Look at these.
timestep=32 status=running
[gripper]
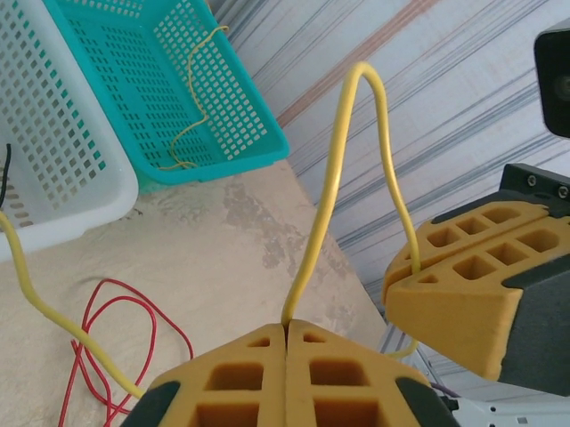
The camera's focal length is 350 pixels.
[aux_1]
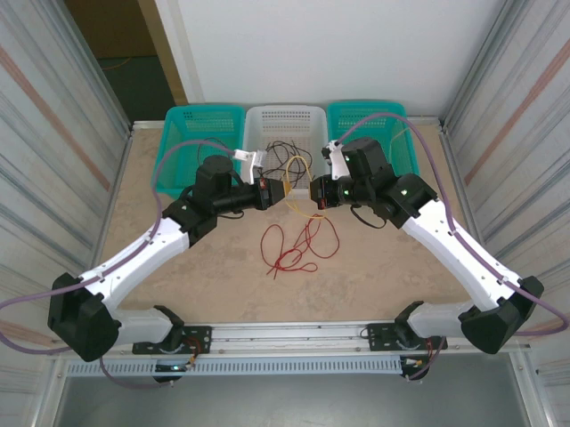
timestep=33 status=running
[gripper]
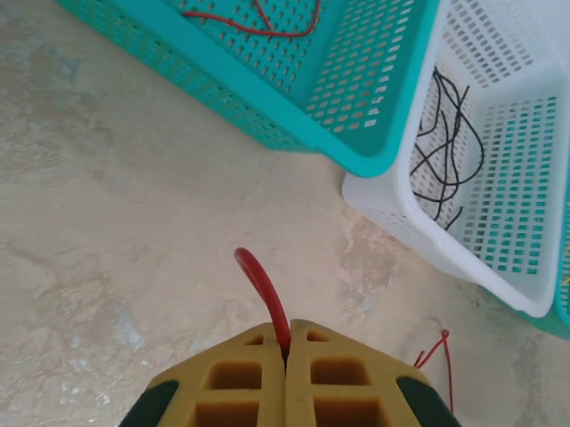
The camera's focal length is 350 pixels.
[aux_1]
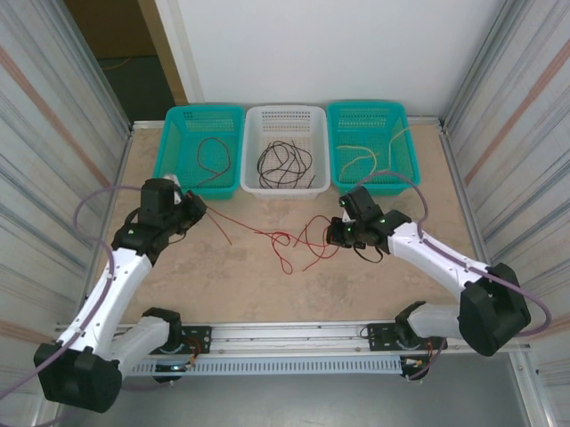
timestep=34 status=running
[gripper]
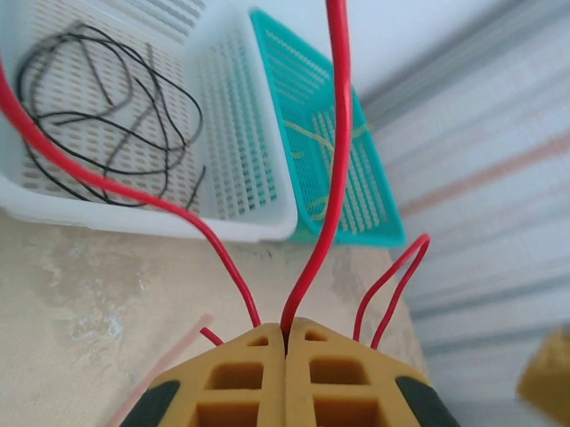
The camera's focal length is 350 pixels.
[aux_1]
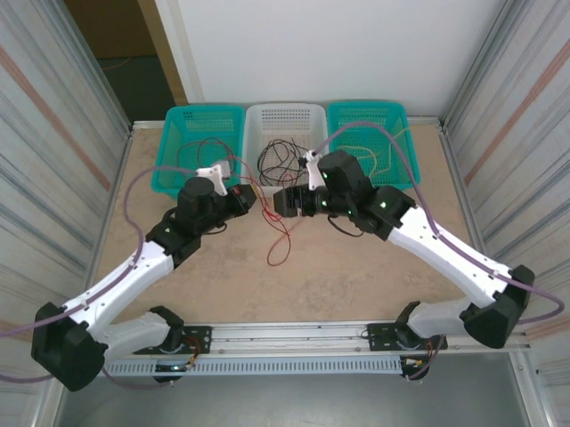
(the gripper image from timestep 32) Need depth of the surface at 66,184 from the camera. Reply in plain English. 12.2 inches from the camera.
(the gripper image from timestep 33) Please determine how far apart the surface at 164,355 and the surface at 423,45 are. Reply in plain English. That's roughly 11.7 inches.
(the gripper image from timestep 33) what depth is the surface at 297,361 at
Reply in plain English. Close to 2.7 inches.
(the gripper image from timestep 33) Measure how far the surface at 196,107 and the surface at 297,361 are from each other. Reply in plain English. Just about 9.4 inches.
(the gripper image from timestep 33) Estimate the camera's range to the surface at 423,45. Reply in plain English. 10.4 inches.
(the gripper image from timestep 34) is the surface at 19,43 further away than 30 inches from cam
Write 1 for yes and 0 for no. 0
